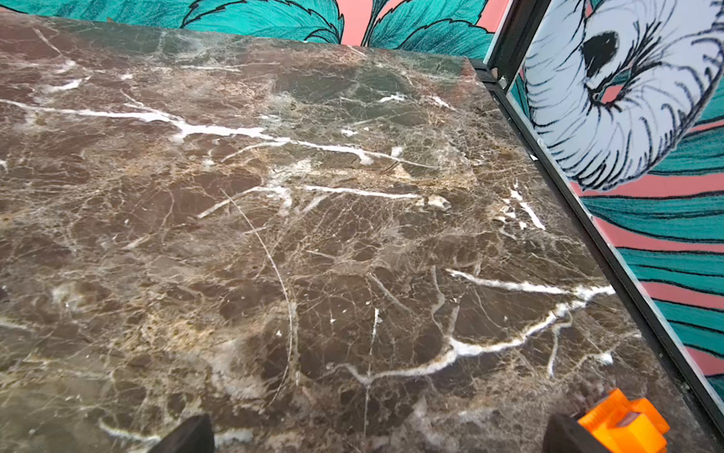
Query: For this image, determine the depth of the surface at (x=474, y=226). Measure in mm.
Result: 235 millimetres
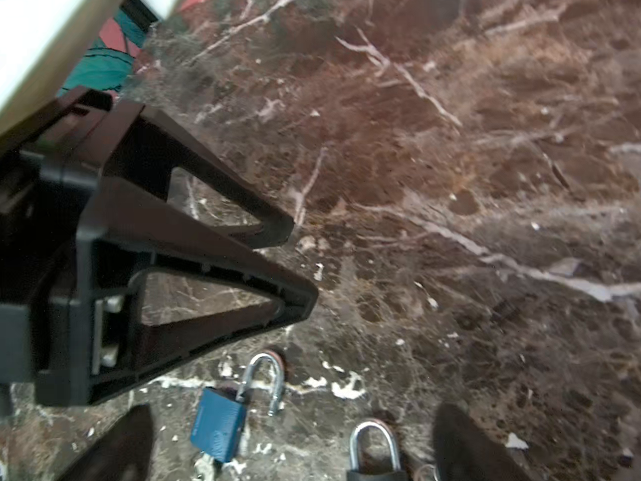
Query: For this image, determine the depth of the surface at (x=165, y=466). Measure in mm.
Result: 248 millimetres
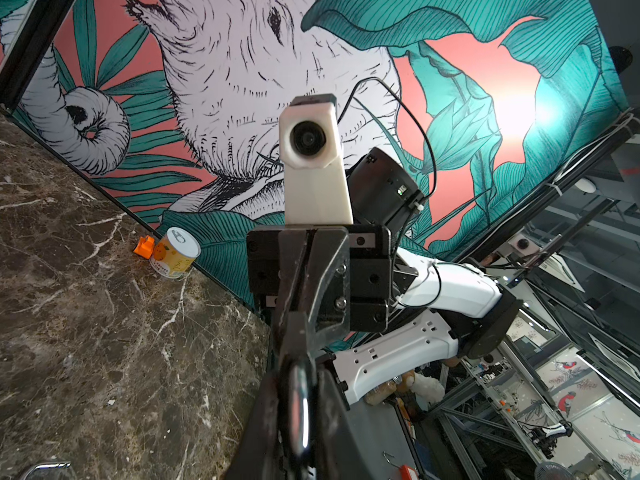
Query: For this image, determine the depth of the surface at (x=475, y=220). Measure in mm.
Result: 739 millimetres
